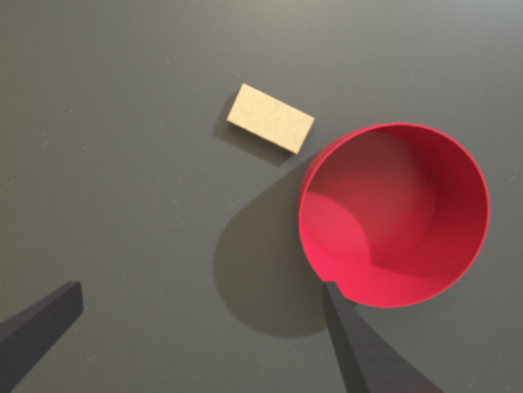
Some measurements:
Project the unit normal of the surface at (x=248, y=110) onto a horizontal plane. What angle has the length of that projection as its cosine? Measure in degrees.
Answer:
90 degrees.
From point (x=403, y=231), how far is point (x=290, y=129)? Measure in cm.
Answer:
14.0 centimetres.
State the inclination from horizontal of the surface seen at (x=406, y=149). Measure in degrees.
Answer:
1 degree.
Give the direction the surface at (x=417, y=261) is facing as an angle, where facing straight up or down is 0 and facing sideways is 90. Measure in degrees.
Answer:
83 degrees.
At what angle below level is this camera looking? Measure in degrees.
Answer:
79 degrees.
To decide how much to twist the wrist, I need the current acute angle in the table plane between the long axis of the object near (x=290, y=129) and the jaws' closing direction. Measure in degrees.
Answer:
26 degrees.
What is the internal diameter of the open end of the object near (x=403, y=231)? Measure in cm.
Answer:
13.3 centimetres.
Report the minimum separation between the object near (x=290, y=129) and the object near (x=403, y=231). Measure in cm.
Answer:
1.4 centimetres.
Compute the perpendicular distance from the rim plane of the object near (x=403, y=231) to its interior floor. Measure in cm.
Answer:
6.7 centimetres.
